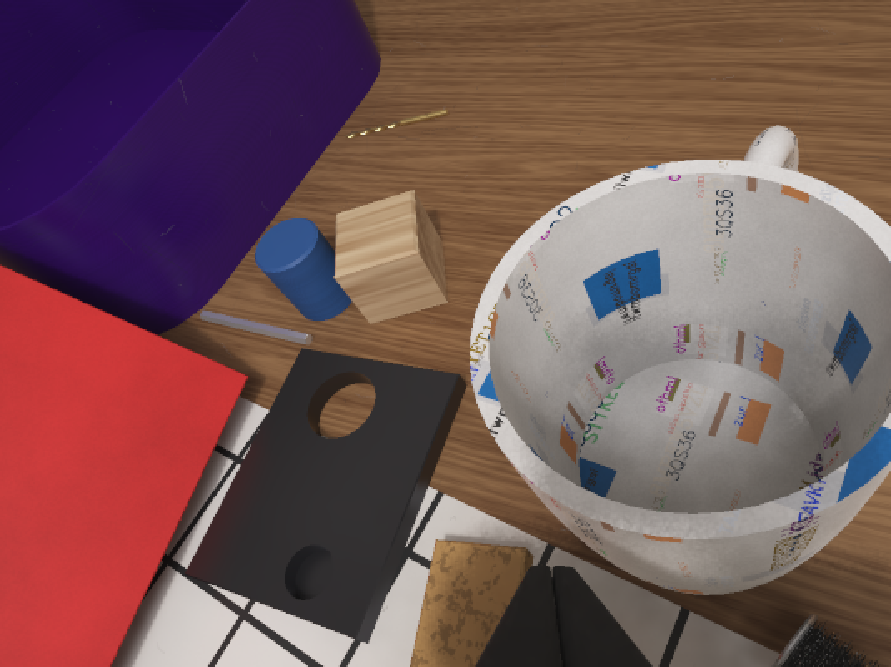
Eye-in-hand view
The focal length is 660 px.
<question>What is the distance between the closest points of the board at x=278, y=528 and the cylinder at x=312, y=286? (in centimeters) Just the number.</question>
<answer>1.9</answer>
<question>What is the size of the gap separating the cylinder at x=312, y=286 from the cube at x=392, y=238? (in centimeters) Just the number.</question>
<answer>0.6</answer>
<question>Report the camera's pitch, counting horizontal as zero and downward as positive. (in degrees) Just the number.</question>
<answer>50</answer>
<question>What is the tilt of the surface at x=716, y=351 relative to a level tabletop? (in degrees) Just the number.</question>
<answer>80</answer>
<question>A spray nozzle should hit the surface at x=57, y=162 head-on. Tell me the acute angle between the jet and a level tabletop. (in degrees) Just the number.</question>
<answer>90</answer>
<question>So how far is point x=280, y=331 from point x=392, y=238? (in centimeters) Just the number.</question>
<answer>7.3</answer>
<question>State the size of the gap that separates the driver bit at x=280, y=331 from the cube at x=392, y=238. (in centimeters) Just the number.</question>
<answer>2.7</answer>
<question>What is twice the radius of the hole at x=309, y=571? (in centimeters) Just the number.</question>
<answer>1.8</answer>
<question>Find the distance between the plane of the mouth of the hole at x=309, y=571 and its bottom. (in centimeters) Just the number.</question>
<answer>0.7</answer>
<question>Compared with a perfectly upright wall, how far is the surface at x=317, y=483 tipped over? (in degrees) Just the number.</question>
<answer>90</answer>
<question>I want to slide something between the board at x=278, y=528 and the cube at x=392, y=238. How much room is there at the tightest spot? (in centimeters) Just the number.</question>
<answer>2.0</answer>
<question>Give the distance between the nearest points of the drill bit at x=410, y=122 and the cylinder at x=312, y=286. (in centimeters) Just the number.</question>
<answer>9.3</answer>
